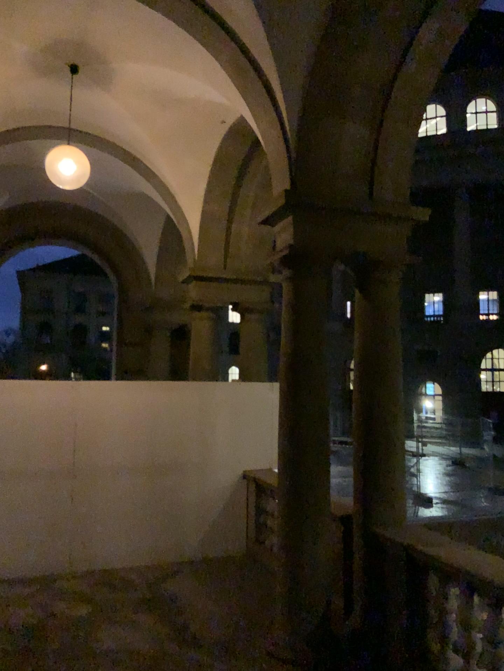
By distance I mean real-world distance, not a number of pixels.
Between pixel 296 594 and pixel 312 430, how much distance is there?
1.19 meters

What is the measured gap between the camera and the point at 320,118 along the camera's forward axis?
4.27 m

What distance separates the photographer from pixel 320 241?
4.36 meters

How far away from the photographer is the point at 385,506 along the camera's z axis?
434cm

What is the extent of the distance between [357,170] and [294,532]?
2.85 meters

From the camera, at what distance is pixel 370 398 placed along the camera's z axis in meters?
4.55

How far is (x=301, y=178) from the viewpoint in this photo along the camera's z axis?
4.31 m

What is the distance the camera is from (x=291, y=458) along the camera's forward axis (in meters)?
4.18

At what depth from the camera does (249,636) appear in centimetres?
444

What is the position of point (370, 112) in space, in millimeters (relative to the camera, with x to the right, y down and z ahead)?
(935, -1693, 4406)

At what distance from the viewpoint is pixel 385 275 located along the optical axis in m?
4.52

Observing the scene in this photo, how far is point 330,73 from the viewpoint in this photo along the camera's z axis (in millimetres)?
4160

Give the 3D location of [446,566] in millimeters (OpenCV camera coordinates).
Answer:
(1233, 1504, 3545)

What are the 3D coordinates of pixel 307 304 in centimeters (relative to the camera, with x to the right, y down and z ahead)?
(43, -19, 434)
